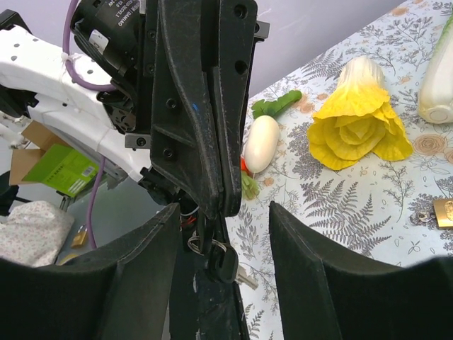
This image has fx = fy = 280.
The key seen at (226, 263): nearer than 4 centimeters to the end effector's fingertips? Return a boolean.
true

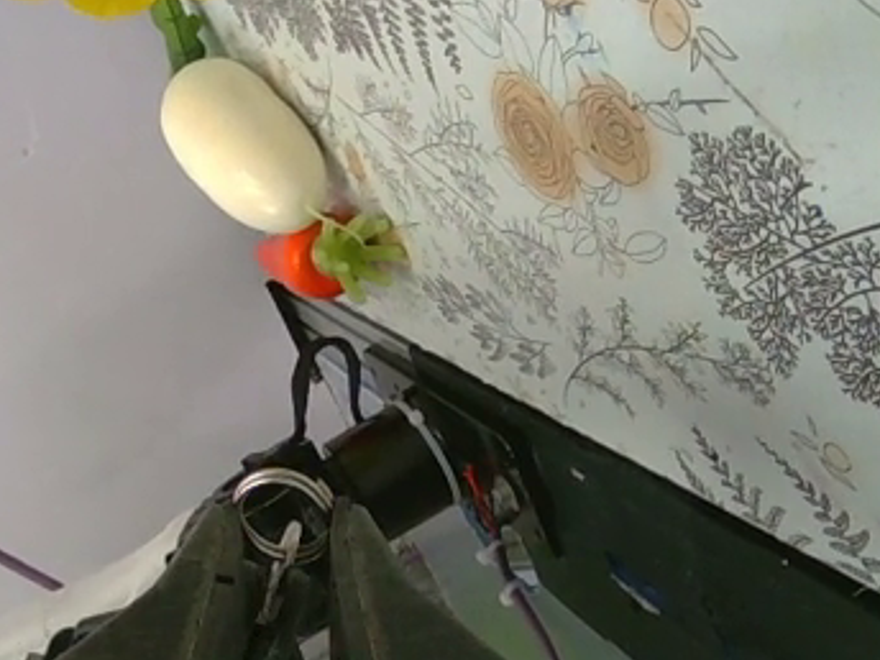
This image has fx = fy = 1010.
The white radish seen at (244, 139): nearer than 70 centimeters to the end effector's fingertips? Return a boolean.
true

